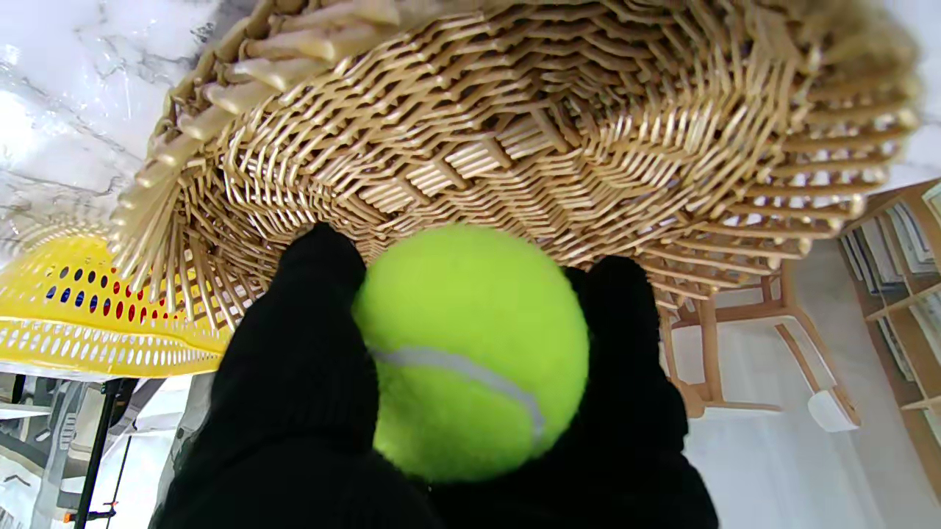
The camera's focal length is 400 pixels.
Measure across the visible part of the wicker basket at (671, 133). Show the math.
Actual size ≈ 20.0 cm
Edges: (142, 168), (909, 134)
Size in the image = sqrt((909 - 142)^2 + (168 - 134)^2) = 768 px
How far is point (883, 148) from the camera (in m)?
0.109
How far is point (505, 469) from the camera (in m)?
0.092
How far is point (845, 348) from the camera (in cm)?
51.9
